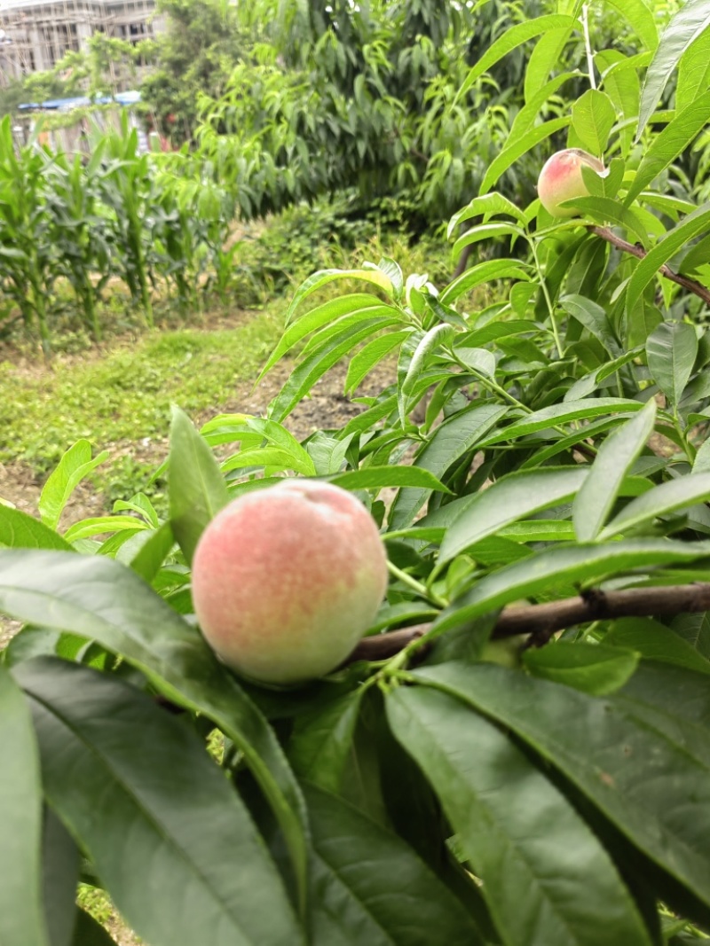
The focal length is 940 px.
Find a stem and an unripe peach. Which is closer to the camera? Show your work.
Stem: at (547, 298), depth ≈ 57.5 cm
Unripe peach: at (288, 581), depth ≈ 29.8 cm
Compare the depths: 29.8 < 57.5
Answer: unripe peach
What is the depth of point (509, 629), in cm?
32.4
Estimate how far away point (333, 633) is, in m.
0.302
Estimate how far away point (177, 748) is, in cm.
29.1
